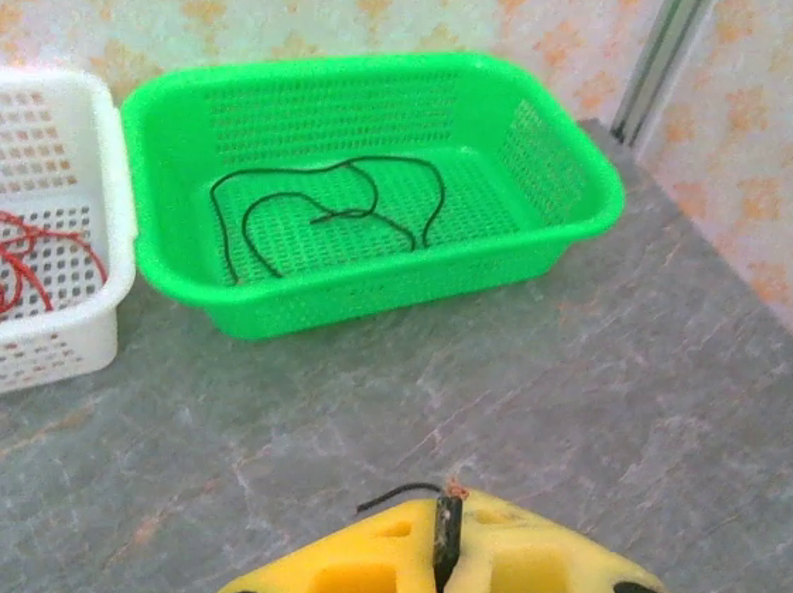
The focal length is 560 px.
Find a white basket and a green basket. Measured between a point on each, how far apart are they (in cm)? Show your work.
White basket: at (64, 165), depth ≈ 47.3 cm
Green basket: at (532, 188), depth ≈ 55.5 cm
Offset in the image plane ≈ 41.4 cm
Depth offset = 55.5 − 47.3 = 8.2 cm
Distance = √(offset in the image plane² + depth offset²) = √(41.4² + 8.2²) = 42.2 cm
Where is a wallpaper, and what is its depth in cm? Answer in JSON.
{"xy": [773, 141], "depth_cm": 56.4}
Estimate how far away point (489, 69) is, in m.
0.556
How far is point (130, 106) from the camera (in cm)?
43.5
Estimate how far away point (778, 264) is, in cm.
59.0
